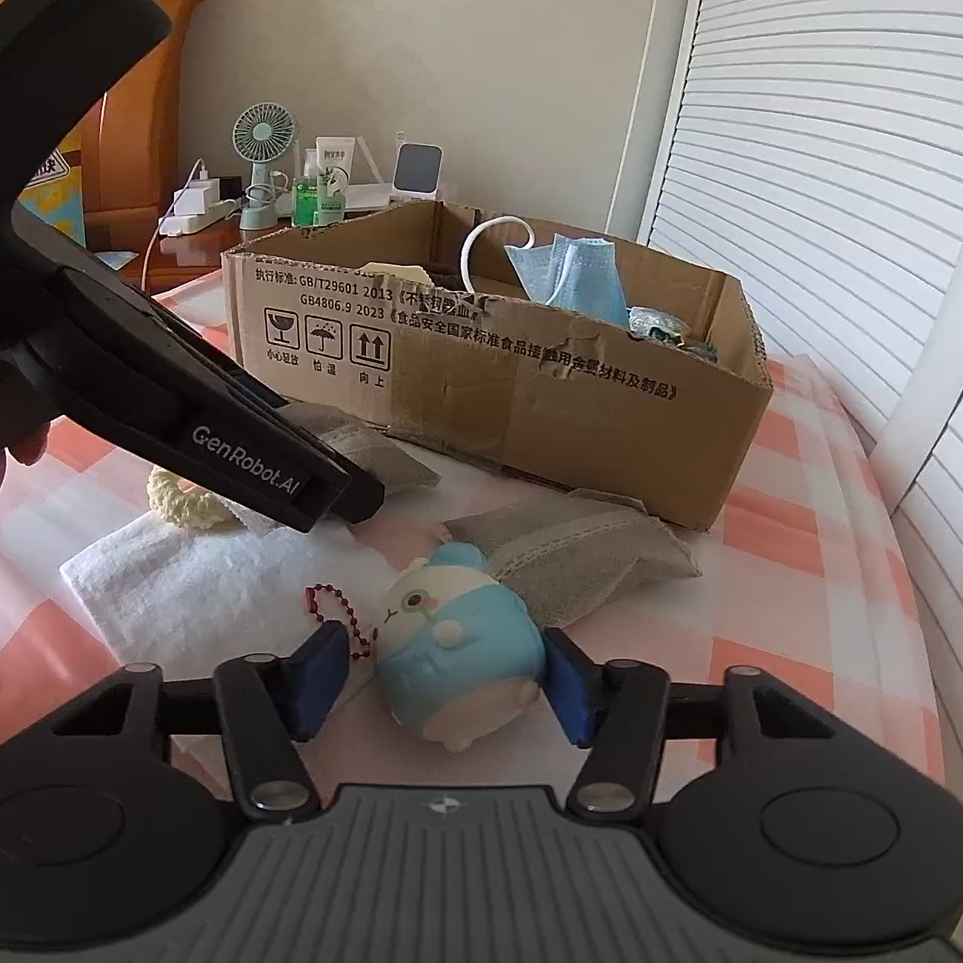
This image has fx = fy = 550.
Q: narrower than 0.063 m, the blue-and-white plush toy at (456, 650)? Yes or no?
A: Yes.
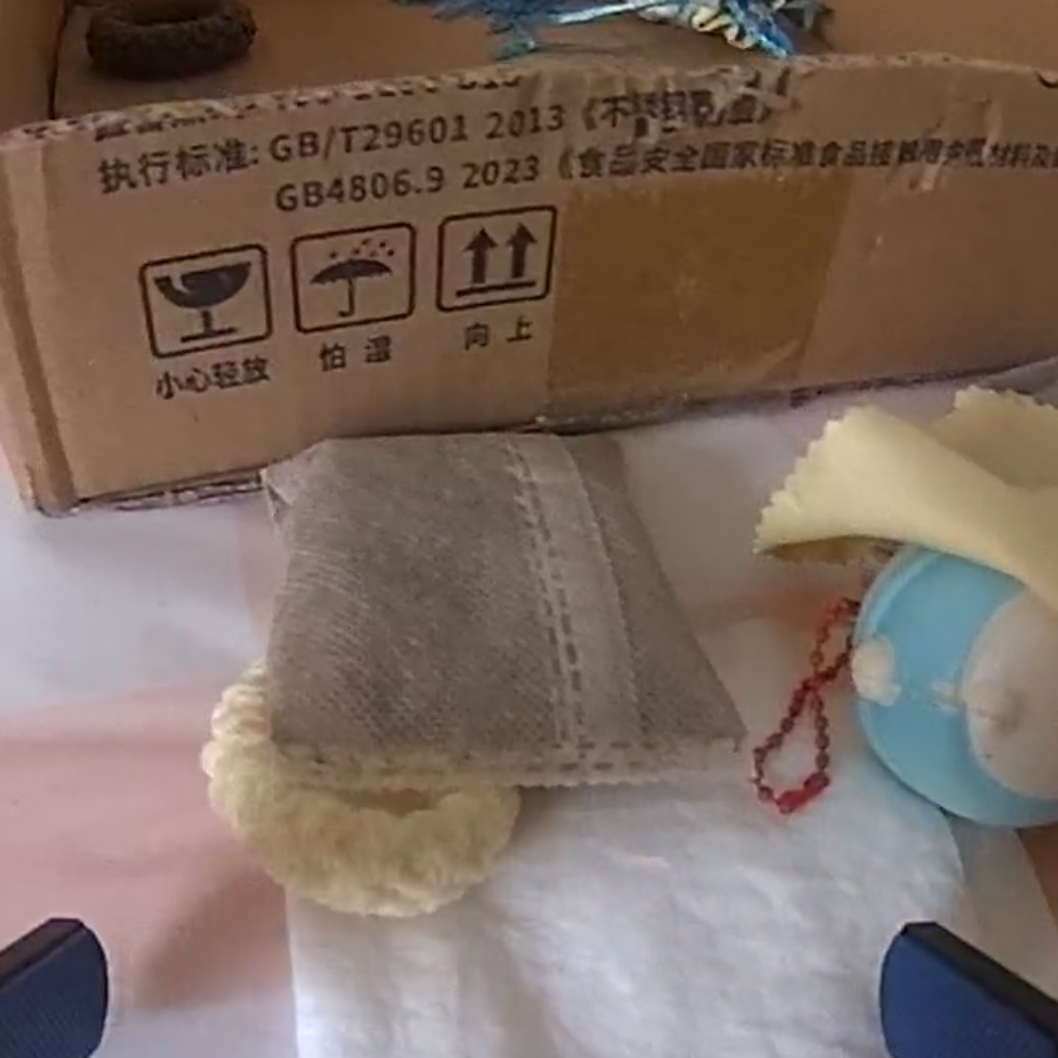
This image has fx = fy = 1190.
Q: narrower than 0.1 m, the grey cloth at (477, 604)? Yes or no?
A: Yes.
